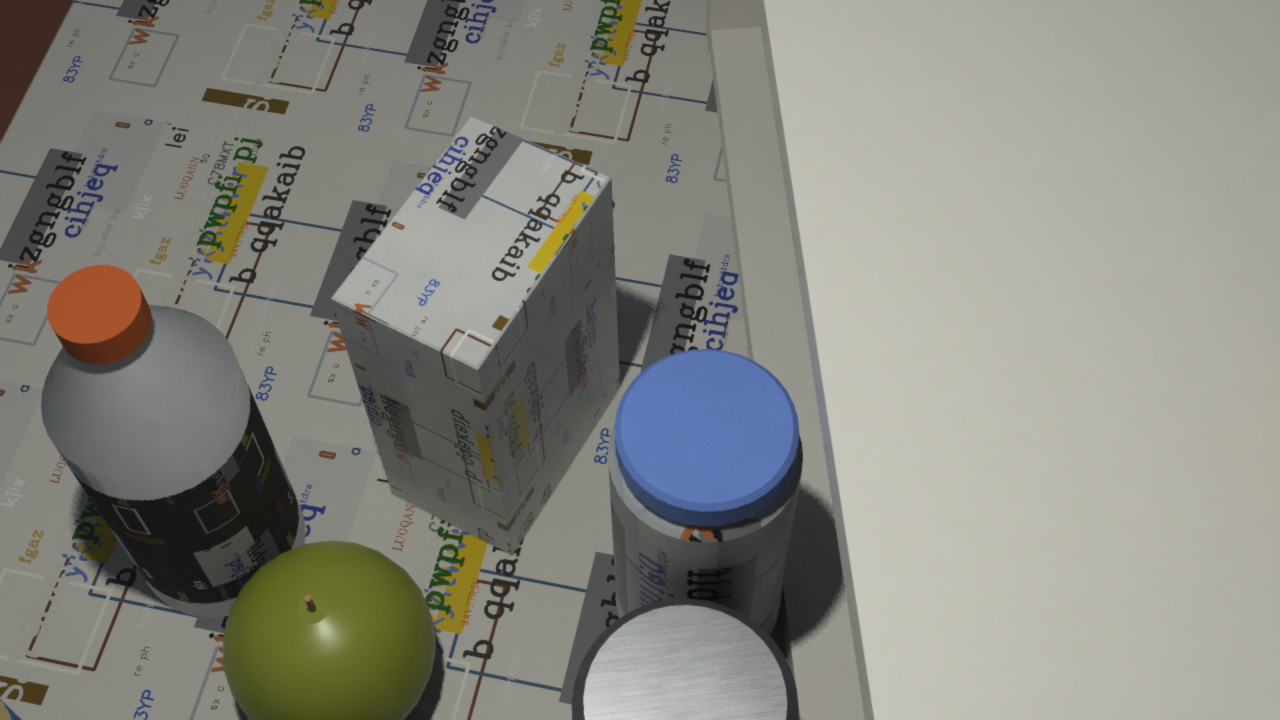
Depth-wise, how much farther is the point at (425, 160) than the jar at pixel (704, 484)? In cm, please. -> roughly 25.7 centimetres
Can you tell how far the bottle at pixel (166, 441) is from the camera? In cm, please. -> roughly 55.7 centimetres
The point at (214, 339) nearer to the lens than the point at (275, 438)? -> yes
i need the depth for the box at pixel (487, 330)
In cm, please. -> roughly 55.7 centimetres
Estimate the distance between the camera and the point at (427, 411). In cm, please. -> roughly 60.2 centimetres
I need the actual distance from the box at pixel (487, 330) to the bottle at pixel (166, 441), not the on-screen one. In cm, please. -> roughly 11.4 centimetres
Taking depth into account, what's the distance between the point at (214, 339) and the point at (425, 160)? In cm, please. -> roughly 23.0 centimetres
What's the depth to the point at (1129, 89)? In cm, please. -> roughly 56.1 centimetres
